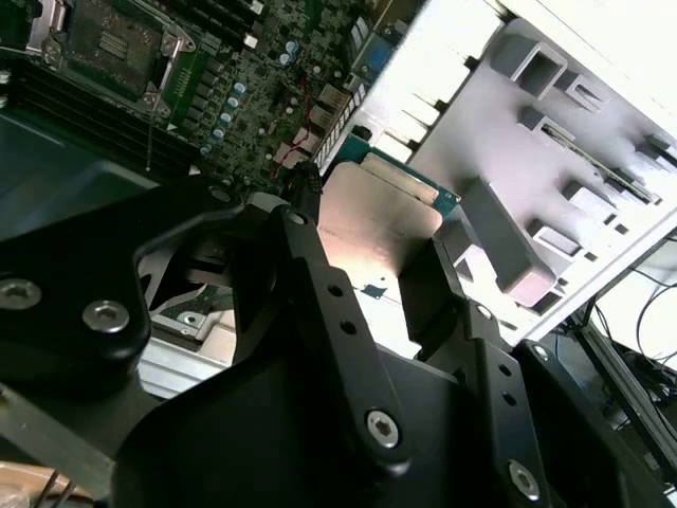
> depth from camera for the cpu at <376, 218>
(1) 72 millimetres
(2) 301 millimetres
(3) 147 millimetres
3
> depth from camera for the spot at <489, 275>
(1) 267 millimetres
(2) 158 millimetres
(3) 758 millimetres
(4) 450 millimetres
4
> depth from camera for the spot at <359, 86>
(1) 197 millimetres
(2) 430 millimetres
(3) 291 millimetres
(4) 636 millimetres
3
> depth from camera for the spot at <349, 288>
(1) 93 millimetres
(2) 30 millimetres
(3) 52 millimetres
1
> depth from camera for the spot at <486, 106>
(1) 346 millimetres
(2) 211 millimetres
1
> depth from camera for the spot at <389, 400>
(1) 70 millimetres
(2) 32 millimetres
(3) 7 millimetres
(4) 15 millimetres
1
